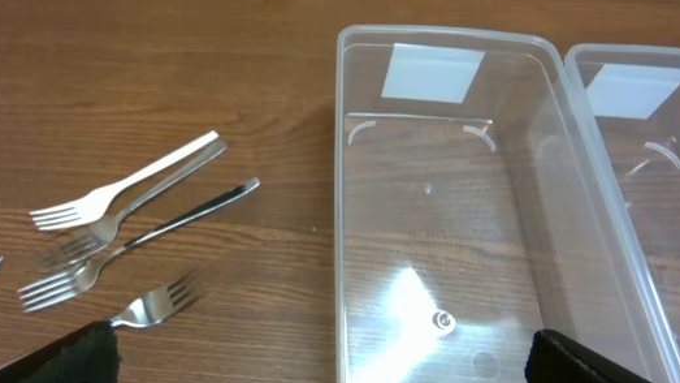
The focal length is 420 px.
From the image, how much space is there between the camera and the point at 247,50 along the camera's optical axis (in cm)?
46.5

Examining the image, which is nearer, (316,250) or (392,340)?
(392,340)

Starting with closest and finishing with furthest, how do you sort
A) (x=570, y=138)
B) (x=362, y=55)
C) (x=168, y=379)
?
(x=168, y=379) → (x=570, y=138) → (x=362, y=55)

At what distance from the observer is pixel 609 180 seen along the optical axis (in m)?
0.29

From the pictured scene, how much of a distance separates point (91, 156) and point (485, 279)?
0.36 metres

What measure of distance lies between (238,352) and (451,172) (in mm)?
246

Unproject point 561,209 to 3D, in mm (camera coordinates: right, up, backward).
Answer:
(180, -14, -349)

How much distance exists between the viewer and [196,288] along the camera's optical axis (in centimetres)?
32.6

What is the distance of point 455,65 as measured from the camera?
378mm

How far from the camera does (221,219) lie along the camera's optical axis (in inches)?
14.08

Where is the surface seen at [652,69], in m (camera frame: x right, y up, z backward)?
(0.274, 0.107, -0.379)

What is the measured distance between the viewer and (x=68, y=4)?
48.0cm

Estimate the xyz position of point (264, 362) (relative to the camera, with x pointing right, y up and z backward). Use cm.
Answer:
(-5.5, -12.4, -30.4)

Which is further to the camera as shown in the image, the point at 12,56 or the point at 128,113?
the point at 12,56

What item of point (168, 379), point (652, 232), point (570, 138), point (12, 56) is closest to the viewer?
point (168, 379)

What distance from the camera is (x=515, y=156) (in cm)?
41.5

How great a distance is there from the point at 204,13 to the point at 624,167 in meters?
0.48

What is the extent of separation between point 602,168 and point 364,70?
7.96 inches

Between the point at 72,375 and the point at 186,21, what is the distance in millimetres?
482

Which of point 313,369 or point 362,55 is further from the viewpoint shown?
point 362,55

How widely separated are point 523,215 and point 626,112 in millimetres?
157

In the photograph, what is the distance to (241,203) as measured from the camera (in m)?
0.37

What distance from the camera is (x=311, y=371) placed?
0.30 meters
